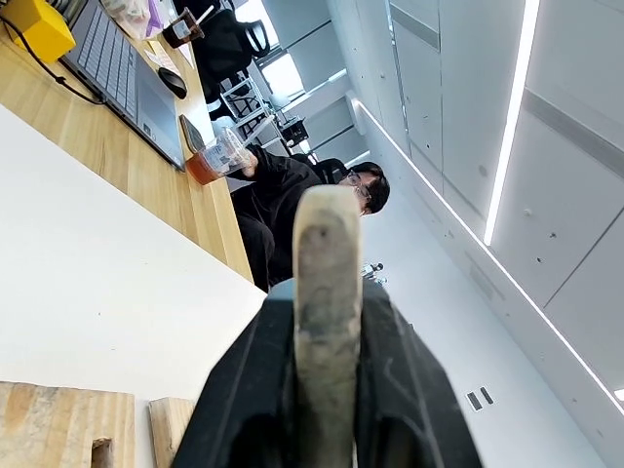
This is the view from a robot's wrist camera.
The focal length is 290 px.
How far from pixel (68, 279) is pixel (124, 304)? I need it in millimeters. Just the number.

55

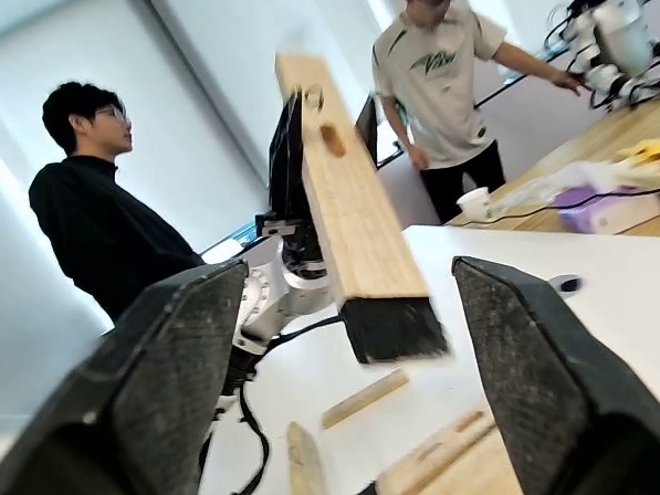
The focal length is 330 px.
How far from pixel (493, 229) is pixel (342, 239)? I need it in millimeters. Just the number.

738

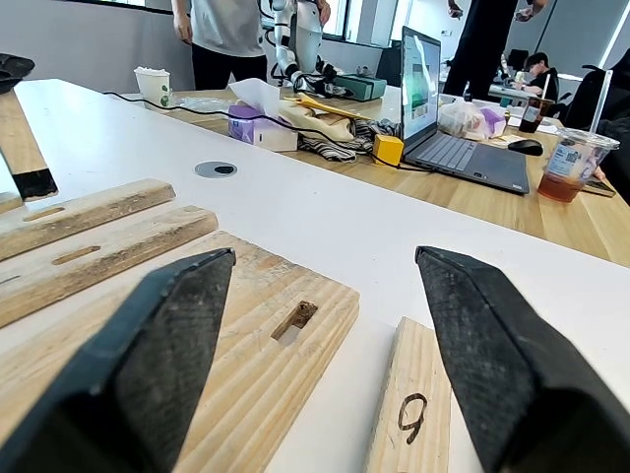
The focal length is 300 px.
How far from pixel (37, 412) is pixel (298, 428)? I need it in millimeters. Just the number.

150

